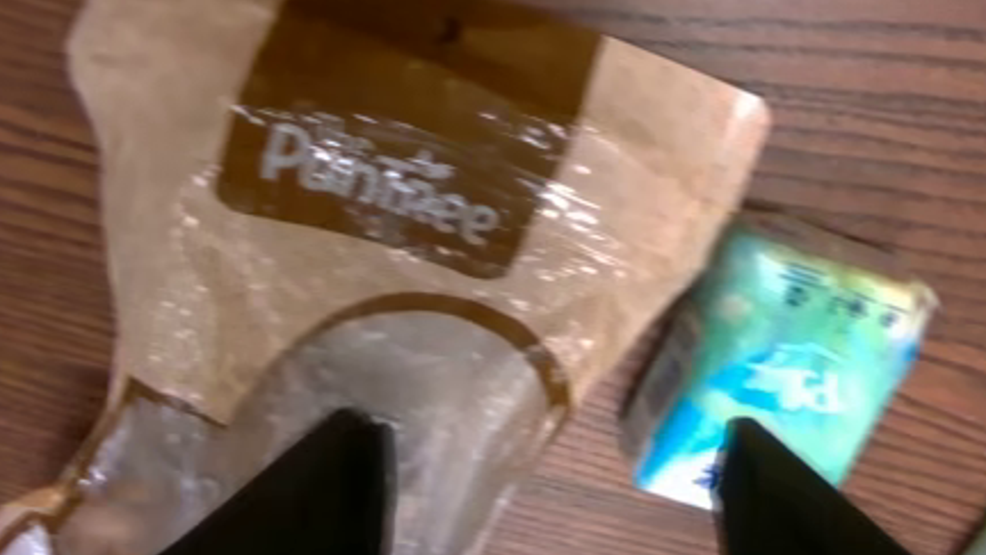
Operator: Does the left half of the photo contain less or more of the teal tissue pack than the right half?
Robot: less
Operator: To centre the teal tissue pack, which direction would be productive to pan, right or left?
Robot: right
